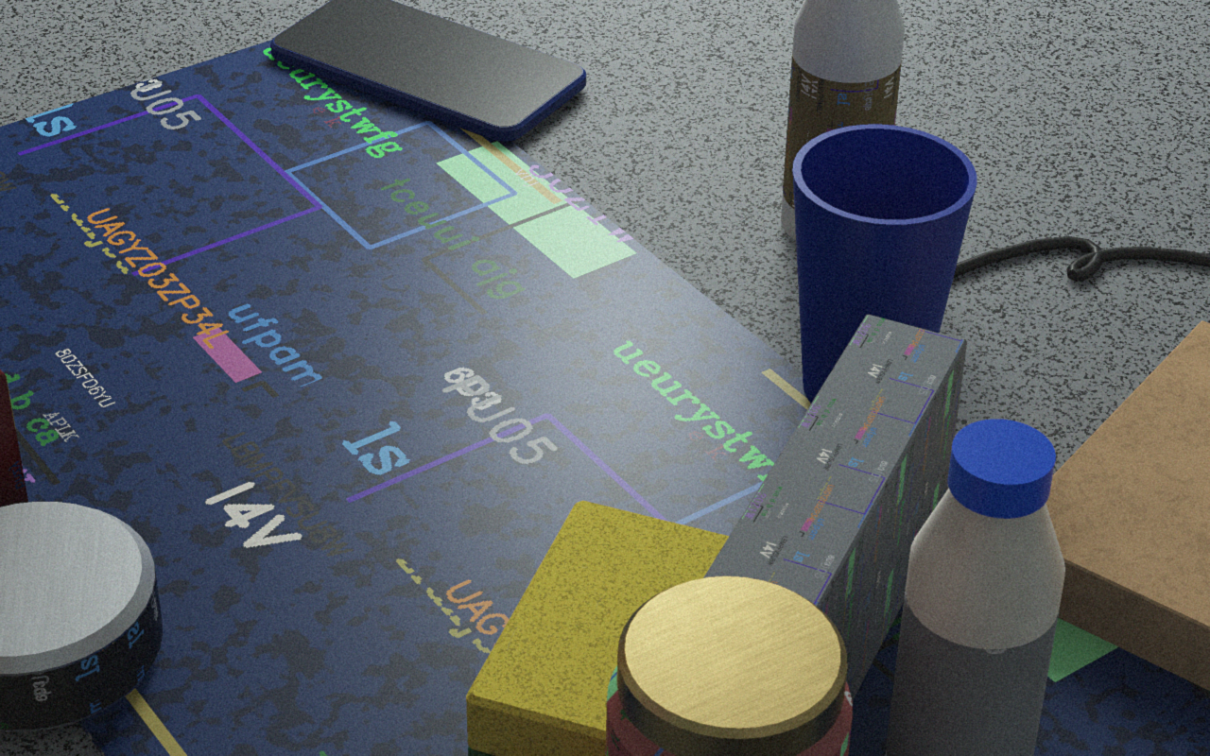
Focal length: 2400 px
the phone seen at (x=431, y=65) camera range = 44.5 in
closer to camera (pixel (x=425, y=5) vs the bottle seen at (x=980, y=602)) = the bottle seen at (x=980, y=602)
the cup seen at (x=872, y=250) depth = 34.4 in
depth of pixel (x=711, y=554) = 32.6 in
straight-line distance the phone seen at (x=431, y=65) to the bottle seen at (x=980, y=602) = 20.1 in
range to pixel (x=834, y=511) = 30.0 in
